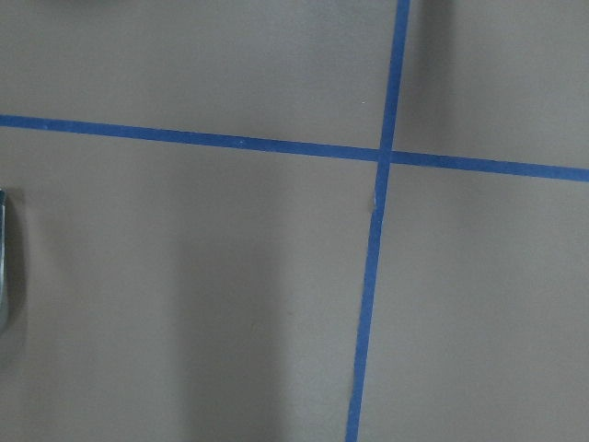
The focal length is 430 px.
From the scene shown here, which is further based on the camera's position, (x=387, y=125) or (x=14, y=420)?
(x=14, y=420)

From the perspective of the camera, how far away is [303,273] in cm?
35.6

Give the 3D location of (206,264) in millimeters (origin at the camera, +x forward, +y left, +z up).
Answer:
(361, 75, -38)

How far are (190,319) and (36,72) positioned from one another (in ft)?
0.818

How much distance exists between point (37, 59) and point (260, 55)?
19.2cm

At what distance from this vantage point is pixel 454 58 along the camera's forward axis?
341 millimetres

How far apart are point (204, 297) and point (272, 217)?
90mm

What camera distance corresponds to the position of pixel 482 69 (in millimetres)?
340

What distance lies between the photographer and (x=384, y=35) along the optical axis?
1.127ft

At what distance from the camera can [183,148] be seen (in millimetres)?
357

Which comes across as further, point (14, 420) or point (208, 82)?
point (14, 420)

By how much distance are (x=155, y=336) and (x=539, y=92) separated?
375 mm

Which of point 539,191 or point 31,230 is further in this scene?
point 31,230

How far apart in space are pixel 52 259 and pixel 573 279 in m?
0.436

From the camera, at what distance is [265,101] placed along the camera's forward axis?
35.2 centimetres

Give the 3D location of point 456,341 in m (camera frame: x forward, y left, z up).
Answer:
(0.350, -0.132, -0.100)

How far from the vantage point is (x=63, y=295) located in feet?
1.211

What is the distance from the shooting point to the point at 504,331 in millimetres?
348

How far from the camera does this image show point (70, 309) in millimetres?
369

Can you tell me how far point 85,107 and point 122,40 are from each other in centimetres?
6.5

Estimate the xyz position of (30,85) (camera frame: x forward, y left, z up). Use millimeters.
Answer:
(363, 227, 115)
